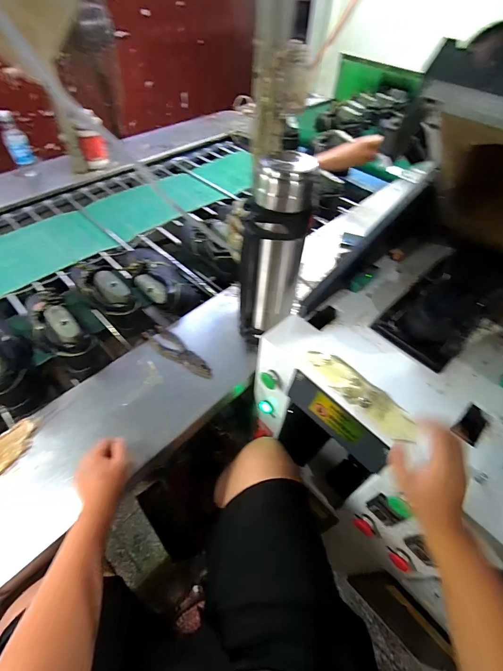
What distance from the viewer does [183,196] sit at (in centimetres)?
136.7

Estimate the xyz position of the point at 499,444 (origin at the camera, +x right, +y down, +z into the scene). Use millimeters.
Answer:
(379, 167, 489)

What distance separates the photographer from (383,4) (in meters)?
1.802

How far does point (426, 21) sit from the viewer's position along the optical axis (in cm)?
174.7

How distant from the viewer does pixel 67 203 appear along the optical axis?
1272mm

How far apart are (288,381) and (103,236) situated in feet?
3.105

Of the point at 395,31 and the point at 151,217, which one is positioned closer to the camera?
the point at 151,217

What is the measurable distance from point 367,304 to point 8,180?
1462mm

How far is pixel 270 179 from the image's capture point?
511 mm

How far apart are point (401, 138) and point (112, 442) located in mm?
636

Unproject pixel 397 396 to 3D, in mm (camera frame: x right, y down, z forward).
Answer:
(255, 106, 560)

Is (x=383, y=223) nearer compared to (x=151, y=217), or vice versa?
(x=383, y=223)

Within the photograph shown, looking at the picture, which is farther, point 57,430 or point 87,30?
point 87,30

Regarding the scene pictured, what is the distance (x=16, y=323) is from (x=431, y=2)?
248.4 centimetres

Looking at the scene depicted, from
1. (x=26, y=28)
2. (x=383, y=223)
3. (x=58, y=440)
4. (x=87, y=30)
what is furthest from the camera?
(x=87, y=30)

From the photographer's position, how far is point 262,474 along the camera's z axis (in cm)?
62.5

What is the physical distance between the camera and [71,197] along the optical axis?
1.298m

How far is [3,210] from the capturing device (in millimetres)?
1185

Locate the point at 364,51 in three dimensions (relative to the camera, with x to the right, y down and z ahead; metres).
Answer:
(0.694, -1.740, 1.965)

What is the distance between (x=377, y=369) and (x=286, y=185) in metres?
0.357

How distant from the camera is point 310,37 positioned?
2128mm

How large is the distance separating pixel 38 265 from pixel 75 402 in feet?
1.938

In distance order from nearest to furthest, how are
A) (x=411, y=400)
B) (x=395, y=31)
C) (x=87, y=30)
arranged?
(x=411, y=400) → (x=87, y=30) → (x=395, y=31)
